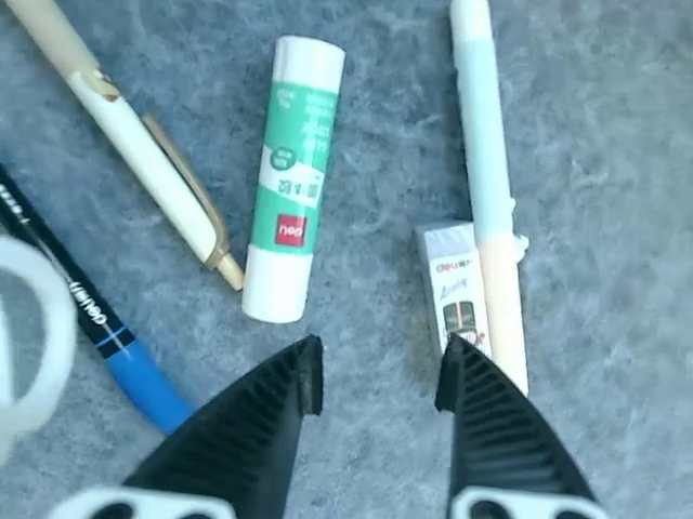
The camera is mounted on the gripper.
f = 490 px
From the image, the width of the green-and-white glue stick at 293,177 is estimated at 19 mm.
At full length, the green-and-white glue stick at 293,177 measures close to 81 mm.
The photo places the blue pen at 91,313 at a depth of 154 mm.
